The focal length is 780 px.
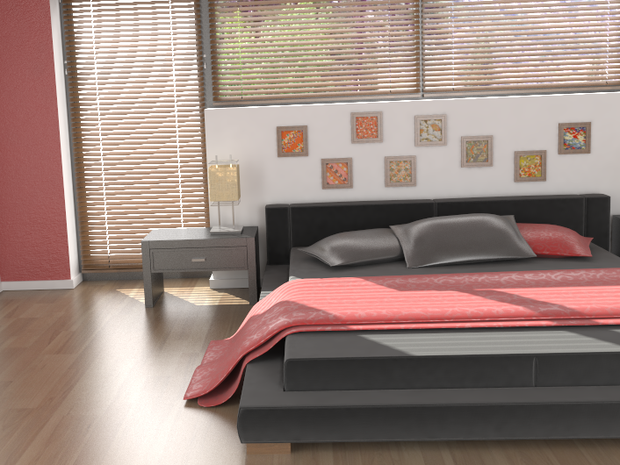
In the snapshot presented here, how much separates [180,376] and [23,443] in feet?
2.77

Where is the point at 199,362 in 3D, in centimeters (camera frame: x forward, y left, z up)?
(381, 54, -64)

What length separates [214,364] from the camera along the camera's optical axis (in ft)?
11.8

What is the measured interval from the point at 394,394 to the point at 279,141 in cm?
251

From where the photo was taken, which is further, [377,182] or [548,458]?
[377,182]

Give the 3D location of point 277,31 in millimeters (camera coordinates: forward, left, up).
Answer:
(5264, 218, 1376)

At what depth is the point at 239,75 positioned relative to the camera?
17.3 feet

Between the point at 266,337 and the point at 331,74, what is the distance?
2518 millimetres

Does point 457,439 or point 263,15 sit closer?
point 457,439

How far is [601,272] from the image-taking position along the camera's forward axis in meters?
3.95

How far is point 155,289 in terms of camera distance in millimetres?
4874

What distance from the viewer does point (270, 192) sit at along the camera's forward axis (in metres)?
5.13

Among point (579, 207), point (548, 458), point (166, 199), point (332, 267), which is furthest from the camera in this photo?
point (166, 199)

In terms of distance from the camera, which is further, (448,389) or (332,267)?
(332,267)

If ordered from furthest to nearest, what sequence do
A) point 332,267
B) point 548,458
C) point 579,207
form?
point 579,207 > point 332,267 > point 548,458

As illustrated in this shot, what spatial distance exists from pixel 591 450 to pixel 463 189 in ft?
8.24

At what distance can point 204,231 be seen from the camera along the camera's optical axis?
4.99 meters

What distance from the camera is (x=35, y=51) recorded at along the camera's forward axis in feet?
16.5

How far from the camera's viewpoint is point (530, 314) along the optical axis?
329 centimetres

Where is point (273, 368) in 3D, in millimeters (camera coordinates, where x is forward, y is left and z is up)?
(3187, 150, -551)

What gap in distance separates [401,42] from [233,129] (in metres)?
1.29

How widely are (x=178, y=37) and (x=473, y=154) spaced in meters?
2.12

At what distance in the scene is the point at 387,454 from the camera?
2846mm
